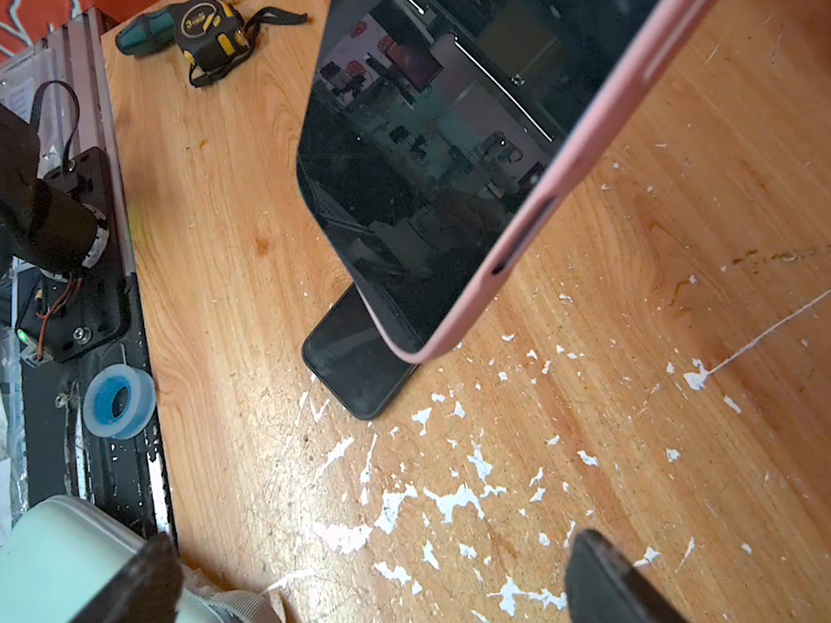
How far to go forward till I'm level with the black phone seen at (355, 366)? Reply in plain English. The approach depth from the fingertips to the black phone seen at (355, 366) is about 8.5 inches.
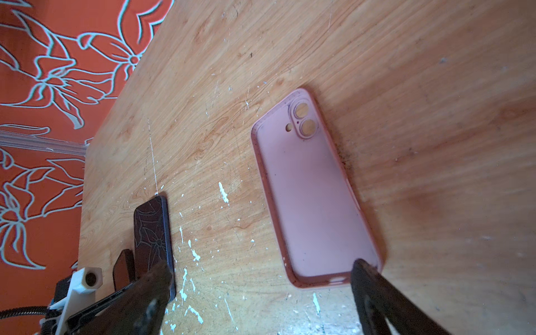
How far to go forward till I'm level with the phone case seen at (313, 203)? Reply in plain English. The approach depth from the fingertips to the phone case seen at (313, 203) is about 2.5 inches.
